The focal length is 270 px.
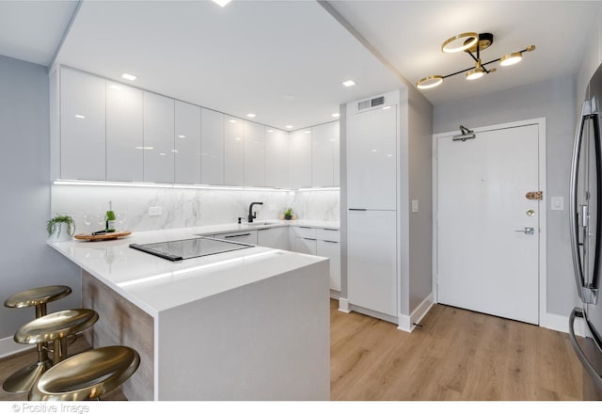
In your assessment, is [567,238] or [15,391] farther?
[567,238]

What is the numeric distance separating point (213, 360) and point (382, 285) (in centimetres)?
216

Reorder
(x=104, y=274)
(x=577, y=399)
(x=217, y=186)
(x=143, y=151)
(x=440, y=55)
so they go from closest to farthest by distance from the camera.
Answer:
(x=104, y=274) → (x=577, y=399) → (x=440, y=55) → (x=143, y=151) → (x=217, y=186)

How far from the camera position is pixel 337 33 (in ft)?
5.96

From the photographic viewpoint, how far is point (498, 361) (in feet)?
7.04

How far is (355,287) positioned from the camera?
306 cm

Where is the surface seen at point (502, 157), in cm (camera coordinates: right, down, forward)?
(215, -53, 292)

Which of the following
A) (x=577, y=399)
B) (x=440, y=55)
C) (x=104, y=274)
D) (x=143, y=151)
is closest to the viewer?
(x=104, y=274)

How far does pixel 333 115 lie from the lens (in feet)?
11.6

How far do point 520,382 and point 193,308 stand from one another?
2.28m

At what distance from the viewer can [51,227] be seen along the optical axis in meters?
2.31

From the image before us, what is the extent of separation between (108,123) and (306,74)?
182cm

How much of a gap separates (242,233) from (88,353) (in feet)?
7.05

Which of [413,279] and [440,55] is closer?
[440,55]

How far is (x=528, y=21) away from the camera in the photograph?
1.83 m

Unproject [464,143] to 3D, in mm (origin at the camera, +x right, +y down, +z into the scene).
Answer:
(1874, -729, 3143)

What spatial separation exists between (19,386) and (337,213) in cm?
351

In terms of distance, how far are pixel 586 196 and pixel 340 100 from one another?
2.32m

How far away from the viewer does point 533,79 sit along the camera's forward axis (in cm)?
267

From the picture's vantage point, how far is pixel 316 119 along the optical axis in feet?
12.3

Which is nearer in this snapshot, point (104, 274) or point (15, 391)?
point (104, 274)

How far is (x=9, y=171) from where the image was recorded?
224cm

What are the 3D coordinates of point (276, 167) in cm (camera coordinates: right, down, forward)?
(-38, -59, 412)
